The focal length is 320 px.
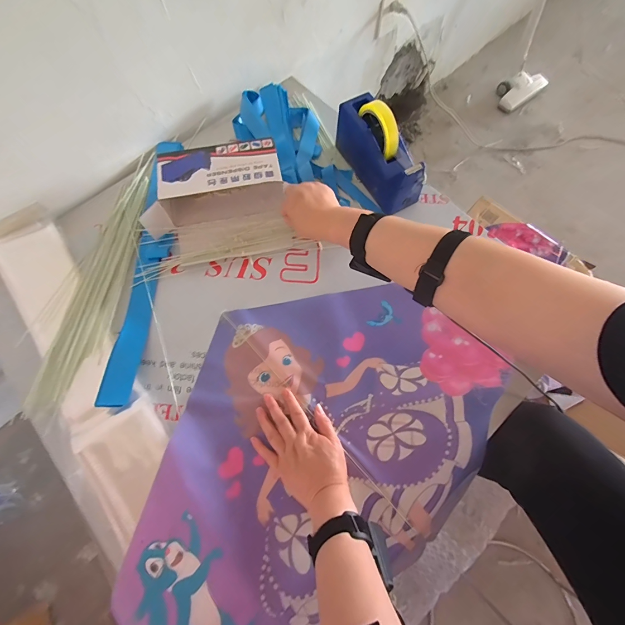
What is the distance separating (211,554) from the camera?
1.350ft

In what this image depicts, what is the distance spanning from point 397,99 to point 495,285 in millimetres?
1414

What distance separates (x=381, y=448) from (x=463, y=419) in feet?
0.43

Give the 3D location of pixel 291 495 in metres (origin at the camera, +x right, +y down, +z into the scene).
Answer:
(-0.029, 0.254, 0.440)

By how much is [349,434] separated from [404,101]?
4.719ft

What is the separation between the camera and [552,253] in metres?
0.89

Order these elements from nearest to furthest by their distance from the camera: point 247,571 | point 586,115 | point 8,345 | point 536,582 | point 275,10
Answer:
point 247,571
point 8,345
point 275,10
point 536,582
point 586,115

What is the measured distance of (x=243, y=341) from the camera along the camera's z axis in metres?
0.52

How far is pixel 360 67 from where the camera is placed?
902 mm

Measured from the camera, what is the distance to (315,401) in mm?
490

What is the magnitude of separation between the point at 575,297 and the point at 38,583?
3.935ft

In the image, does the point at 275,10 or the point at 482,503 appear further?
the point at 482,503

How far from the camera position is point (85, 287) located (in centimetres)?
54.0

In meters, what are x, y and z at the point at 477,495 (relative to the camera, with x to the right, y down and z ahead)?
(0.423, 0.469, 0.809)

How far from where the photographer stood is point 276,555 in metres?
0.42

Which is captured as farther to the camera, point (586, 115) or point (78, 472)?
point (586, 115)

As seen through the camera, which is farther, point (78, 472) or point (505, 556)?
point (505, 556)

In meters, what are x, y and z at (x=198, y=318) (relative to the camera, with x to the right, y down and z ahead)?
(-0.194, 0.011, 0.539)

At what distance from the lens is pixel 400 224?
0.38 m

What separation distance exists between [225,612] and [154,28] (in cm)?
85.6

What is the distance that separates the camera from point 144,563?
41.4cm

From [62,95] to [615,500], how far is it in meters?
0.97

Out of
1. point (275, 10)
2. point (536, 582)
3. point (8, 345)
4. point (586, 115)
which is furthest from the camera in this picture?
point (586, 115)
